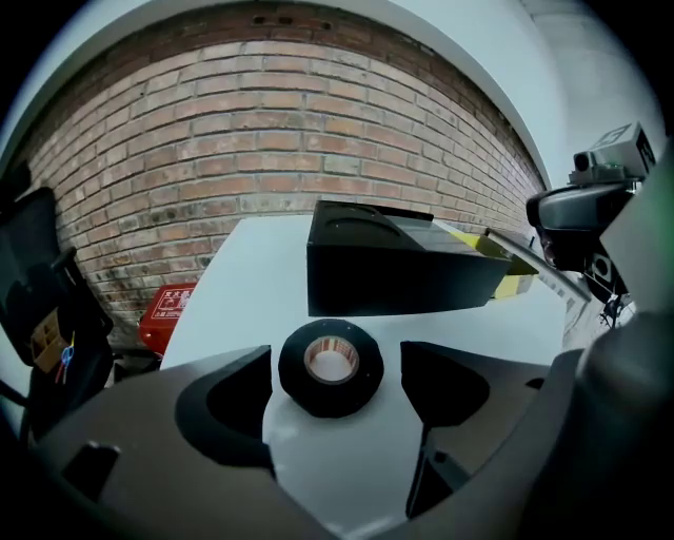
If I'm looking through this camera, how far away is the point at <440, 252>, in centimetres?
13.0 cm.
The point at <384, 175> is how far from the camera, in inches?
18.7 in from the camera.
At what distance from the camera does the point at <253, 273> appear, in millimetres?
It's 200 mm away.
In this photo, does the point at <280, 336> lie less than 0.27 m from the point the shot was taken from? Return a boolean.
true
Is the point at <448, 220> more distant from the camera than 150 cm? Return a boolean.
false
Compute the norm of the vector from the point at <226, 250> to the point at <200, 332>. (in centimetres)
About 17.6 cm, straight-line.
